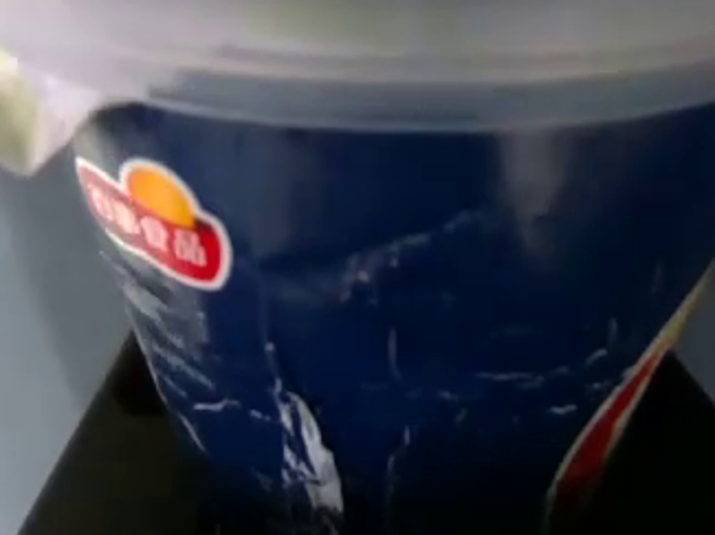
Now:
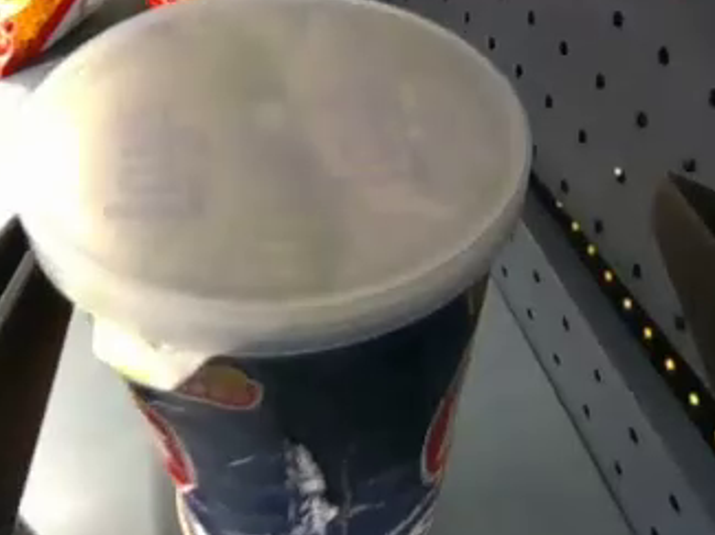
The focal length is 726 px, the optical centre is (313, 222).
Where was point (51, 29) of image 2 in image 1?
out of view
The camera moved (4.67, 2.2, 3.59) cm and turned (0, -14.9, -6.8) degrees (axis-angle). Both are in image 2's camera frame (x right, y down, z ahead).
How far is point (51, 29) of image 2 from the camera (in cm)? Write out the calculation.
Same point in image 1: out of view, so can't triangulate
Estimated depth ≈ 49.4 cm
